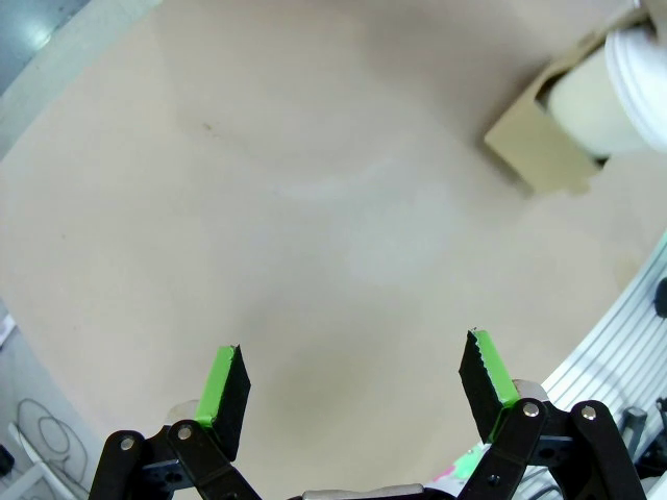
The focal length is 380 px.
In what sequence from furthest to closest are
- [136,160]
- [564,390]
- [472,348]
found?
[564,390], [136,160], [472,348]

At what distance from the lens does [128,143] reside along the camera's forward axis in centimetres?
33.3

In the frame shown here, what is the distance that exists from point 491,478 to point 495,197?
0.327 metres

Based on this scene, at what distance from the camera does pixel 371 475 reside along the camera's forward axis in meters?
0.356

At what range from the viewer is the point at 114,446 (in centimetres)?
8.9

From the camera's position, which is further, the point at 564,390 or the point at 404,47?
the point at 564,390

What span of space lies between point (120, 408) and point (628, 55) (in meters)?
0.550

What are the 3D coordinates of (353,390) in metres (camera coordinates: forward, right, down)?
(0.352, 0.020, 0.131)

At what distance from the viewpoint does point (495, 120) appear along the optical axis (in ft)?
1.151

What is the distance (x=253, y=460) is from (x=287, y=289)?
7.38 inches

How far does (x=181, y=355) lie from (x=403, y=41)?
0.389 metres

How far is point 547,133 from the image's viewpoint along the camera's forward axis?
275 mm

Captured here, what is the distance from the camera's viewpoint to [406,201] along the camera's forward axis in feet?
1.146

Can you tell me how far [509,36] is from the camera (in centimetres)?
35.1

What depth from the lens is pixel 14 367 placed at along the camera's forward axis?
3.341 feet

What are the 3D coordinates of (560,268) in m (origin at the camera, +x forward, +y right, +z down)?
(0.361, 0.247, 0.014)

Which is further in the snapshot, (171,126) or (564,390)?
(564,390)

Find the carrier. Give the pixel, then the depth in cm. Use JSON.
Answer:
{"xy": [537, 155], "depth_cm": 30.1}
